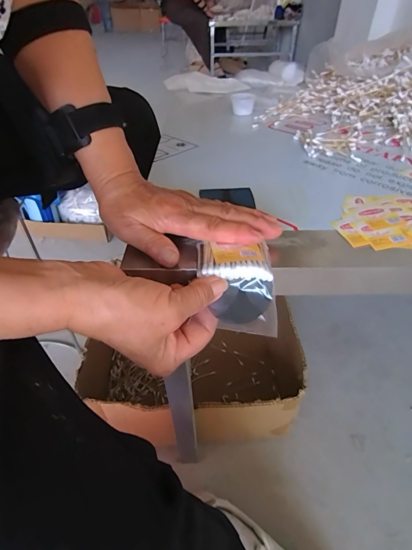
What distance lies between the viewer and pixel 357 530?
0.52 metres

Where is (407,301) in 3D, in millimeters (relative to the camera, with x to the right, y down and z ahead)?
(522, 68, 841)

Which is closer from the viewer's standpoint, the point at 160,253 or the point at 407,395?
the point at 160,253

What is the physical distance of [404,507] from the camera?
539 mm

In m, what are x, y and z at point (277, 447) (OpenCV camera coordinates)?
(0.131, 0.317, 0.599)

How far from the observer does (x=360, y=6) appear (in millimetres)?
1469

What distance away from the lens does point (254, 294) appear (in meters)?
0.25

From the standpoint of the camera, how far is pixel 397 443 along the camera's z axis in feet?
1.99

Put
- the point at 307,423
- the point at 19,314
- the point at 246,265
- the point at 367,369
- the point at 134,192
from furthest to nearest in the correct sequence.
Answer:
the point at 367,369 > the point at 307,423 > the point at 134,192 > the point at 246,265 > the point at 19,314

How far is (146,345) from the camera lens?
0.679 ft

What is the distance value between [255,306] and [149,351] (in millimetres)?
89

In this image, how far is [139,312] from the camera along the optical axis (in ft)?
0.65

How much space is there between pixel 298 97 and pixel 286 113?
0.218ft

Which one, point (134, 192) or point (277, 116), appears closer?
point (134, 192)

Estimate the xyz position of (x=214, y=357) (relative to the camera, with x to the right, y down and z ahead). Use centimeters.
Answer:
(1.8, 18.4, 72.2)

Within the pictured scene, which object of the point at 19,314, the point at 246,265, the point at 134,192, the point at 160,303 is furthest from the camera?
the point at 134,192

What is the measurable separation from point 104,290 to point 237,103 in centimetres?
51.4

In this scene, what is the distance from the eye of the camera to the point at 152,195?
0.29 m

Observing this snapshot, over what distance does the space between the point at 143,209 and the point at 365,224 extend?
20.9 centimetres

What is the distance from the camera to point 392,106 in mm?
509

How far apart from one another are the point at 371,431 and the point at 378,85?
0.62 meters

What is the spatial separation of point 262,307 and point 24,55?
11.16 inches

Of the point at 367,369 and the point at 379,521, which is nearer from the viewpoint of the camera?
the point at 379,521
